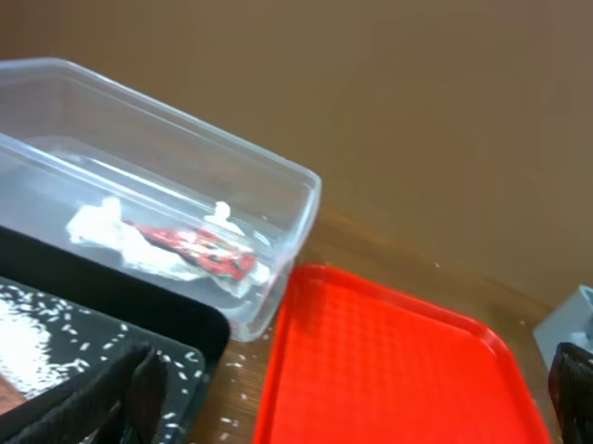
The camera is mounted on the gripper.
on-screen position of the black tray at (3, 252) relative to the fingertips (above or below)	above
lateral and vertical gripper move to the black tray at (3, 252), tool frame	left 0.27 m, down 0.08 m
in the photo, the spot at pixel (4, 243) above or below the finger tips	above
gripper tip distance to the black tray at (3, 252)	0.34 m
